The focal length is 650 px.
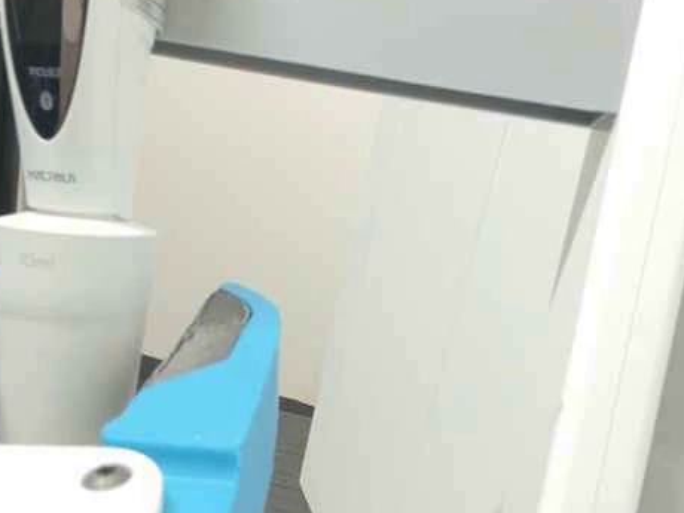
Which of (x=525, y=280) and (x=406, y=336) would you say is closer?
(x=525, y=280)

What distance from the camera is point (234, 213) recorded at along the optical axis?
1038mm

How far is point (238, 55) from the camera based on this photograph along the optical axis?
17.1 centimetres

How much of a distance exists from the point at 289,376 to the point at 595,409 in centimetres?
95.4

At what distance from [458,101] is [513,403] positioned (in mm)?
137

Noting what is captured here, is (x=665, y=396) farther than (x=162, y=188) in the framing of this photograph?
No

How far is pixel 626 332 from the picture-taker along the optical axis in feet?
0.489

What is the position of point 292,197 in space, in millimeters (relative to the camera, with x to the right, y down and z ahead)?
(-79, -94, 1015)

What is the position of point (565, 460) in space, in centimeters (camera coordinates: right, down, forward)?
(5.1, 4.6, 15.2)

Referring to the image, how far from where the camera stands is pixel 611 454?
150 millimetres

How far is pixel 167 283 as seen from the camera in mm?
1079

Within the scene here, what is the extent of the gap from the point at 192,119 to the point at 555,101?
0.930 metres

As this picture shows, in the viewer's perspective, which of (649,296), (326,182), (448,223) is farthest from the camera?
(326,182)

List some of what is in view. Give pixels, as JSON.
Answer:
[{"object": "pipette", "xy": [72, 315]}]

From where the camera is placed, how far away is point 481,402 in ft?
0.917

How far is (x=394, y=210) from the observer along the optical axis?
1.273 feet

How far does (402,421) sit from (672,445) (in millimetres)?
161

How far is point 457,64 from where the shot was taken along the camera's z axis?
0.160 meters
